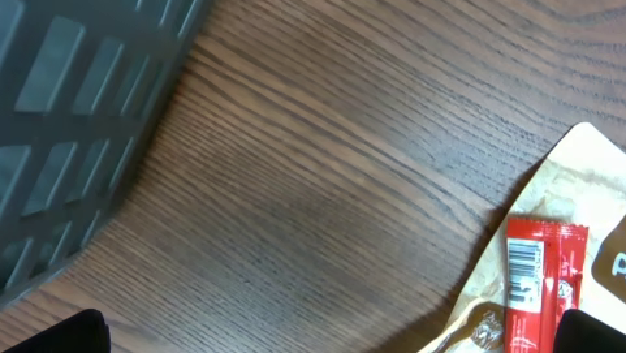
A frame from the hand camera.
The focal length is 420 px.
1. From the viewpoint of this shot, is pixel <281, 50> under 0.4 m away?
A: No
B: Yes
B
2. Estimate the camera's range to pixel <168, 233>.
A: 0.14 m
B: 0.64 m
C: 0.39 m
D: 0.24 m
D
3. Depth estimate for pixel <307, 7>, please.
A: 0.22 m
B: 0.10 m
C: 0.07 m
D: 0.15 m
A
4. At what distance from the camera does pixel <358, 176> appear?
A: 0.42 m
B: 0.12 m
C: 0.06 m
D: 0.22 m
D
